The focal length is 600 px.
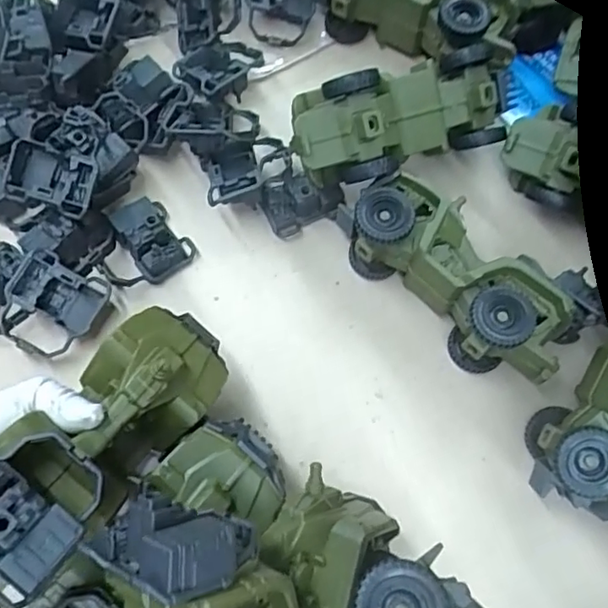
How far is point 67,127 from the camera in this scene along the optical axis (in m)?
0.49

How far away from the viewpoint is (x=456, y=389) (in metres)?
0.48

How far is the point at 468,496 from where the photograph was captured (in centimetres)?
45.0

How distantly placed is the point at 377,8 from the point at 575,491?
18.25 inches

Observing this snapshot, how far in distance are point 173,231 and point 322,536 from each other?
28.6 centimetres

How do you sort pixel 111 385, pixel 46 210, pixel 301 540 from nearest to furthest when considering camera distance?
pixel 301 540, pixel 111 385, pixel 46 210

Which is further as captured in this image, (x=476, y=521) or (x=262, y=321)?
(x=262, y=321)

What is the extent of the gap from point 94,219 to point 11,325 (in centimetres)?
10.7

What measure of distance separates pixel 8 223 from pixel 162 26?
268 mm

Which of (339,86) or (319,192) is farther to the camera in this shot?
(319,192)

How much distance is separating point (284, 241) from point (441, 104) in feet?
0.57

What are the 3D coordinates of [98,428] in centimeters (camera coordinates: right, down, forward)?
(-12.2, 7.4, 35.5)

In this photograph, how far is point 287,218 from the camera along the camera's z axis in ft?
1.70

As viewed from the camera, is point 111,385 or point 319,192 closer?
point 111,385

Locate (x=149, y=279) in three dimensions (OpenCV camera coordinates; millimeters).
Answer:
(-129, -21, 498)

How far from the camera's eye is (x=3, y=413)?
14.85 inches

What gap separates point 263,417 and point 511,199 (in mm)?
297

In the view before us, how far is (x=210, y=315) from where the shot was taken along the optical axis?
50.2cm

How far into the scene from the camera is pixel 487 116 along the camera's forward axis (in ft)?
1.69

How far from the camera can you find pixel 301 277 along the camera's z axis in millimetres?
515

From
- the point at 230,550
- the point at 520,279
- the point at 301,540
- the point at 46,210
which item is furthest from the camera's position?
the point at 46,210

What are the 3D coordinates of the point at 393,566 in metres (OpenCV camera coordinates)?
(0.043, 0.126, 0.286)

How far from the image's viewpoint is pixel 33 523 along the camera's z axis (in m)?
0.29
